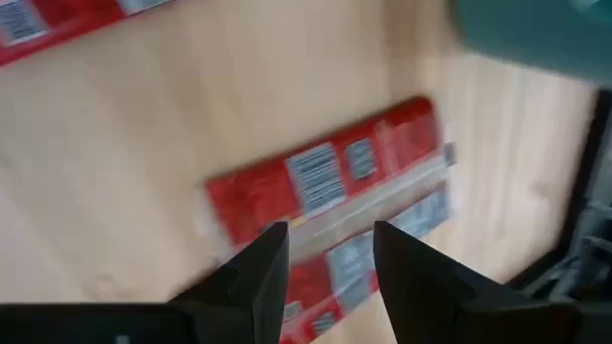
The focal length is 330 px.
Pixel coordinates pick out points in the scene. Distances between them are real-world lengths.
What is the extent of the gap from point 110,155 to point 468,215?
30.8 cm

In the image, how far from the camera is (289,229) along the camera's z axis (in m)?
0.203

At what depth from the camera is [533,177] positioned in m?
0.351

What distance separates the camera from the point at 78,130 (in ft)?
0.459

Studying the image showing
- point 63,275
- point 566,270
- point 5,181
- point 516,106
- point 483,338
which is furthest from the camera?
point 566,270

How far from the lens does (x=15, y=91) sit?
0.412 ft

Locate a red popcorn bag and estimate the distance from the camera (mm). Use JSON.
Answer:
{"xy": [326, 181], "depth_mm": 203}

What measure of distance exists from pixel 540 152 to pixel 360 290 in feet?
0.805

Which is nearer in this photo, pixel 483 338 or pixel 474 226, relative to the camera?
pixel 483 338

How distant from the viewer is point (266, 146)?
18.7cm

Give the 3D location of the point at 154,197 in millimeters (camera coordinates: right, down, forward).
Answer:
(-78, 13, 167)

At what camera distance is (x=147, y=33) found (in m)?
0.140

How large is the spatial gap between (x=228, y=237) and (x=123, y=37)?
11.3cm

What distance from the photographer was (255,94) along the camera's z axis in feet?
0.566

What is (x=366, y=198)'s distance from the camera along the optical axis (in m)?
0.221

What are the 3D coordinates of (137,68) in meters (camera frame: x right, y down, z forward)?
(-0.074, -0.046, 0.143)

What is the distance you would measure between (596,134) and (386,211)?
304 mm
